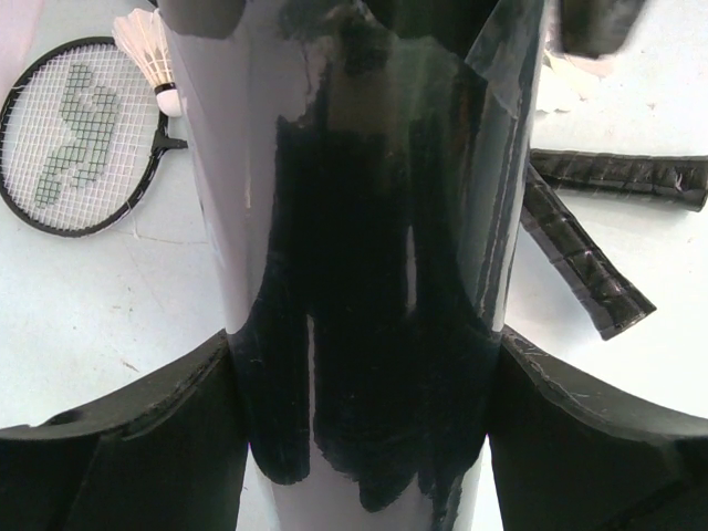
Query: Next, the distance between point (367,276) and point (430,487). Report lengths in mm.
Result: 60
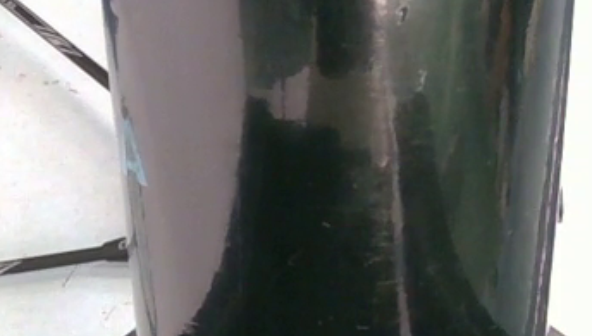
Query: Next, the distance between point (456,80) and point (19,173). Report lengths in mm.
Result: 337
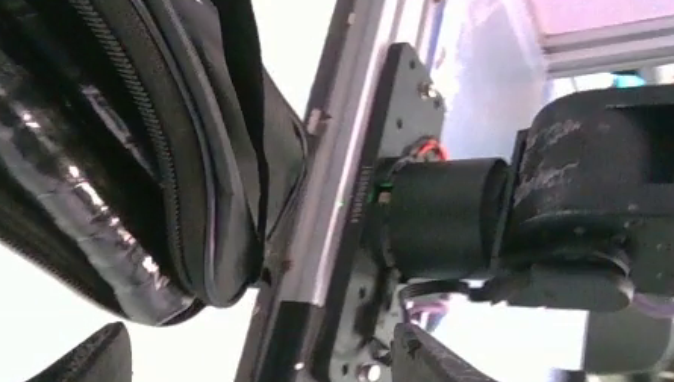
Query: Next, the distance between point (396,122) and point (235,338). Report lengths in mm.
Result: 166
